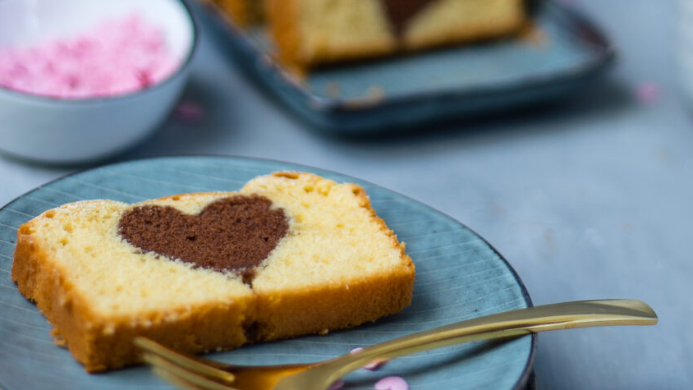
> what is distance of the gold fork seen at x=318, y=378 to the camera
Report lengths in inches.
14.4 in
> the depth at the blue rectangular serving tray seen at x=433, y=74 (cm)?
56.6 cm
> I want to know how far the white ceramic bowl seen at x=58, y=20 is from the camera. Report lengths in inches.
21.2 in
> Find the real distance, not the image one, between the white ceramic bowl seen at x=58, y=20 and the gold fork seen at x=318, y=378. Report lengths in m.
0.222 m
